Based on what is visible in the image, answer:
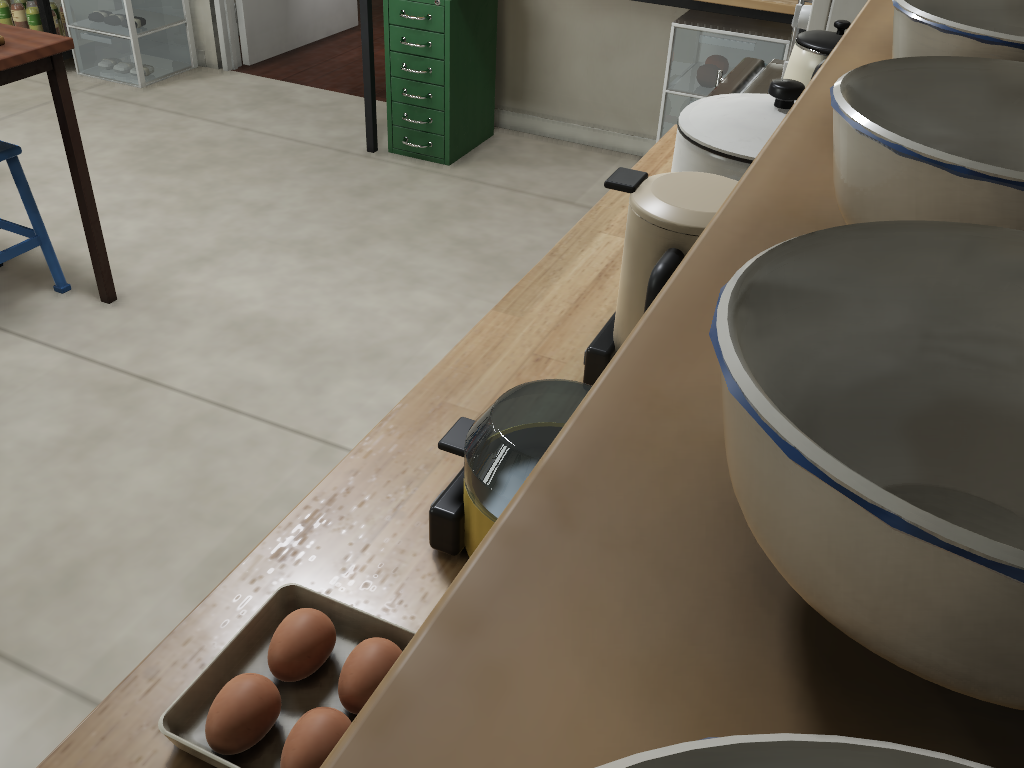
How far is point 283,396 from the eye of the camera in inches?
96.01

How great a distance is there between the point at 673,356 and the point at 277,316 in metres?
2.607

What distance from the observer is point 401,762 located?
6.20 inches

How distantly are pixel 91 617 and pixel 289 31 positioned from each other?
149.11 inches

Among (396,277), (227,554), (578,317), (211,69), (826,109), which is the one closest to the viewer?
(826,109)

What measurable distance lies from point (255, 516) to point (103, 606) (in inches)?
13.98

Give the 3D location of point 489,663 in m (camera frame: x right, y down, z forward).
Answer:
(-0.004, 0.051, 0.175)

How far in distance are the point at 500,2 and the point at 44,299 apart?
212.8 centimetres

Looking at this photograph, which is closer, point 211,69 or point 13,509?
point 13,509

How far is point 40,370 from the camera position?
8.167 feet

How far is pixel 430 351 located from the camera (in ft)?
8.662

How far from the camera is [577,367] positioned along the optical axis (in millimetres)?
1051

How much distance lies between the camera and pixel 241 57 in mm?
4796

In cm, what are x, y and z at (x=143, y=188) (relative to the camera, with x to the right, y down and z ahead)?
(-133.8, -71.0, 345.1)

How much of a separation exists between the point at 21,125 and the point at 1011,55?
4.293 meters

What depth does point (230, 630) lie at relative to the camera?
0.732 meters

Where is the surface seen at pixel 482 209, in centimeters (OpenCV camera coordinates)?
(-10.6, -62.8, 342.2)

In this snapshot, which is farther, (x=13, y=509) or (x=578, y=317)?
(x=13, y=509)

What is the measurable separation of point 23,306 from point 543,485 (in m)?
2.913

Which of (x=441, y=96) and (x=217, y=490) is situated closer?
(x=217, y=490)

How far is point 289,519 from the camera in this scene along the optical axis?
0.835 meters

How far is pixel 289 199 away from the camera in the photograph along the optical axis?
3.425 metres

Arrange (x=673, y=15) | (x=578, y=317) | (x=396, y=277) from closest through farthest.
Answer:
(x=578, y=317) < (x=396, y=277) < (x=673, y=15)
